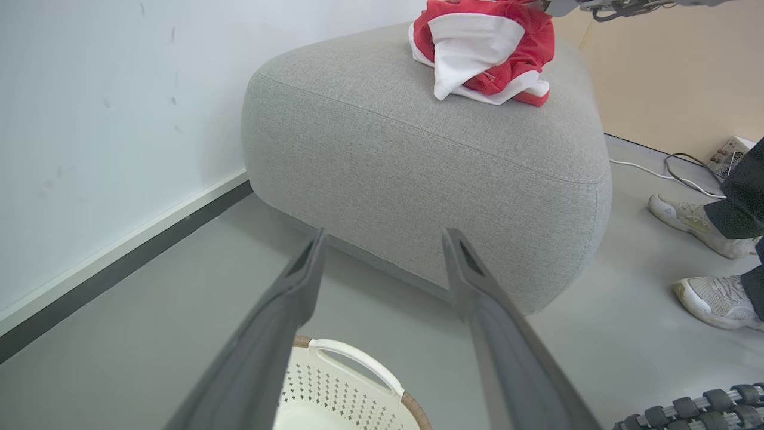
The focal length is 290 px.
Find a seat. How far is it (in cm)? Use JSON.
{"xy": [418, 167], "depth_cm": 36.1}
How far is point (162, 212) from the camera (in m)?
0.529
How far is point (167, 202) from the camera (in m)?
0.530
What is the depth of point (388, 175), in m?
0.378
